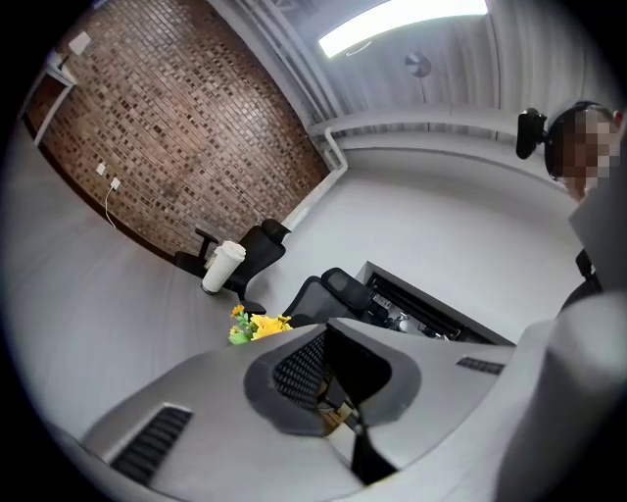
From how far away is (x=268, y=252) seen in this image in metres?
1.207

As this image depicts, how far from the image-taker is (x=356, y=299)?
877mm

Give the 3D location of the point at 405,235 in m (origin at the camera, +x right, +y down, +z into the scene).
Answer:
(0.675, -0.071, 1.189)

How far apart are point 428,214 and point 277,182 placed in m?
1.758

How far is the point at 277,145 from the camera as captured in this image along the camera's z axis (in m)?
1.572

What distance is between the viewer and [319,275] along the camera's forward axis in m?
1.366

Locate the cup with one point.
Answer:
[222,268]

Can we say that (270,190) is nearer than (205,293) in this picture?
No

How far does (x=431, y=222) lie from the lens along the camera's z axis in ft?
3.723

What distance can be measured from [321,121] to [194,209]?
6.171ft

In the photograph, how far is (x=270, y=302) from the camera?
58.00 inches

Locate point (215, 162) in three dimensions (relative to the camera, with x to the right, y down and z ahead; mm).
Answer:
(-1177, -862, 1211)

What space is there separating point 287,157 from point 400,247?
1708mm

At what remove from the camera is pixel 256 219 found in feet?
5.843

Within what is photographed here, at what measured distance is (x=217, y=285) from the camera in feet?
1.422

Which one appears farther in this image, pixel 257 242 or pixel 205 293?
pixel 257 242

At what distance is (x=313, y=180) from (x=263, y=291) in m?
1.699

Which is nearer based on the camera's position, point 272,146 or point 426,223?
point 426,223
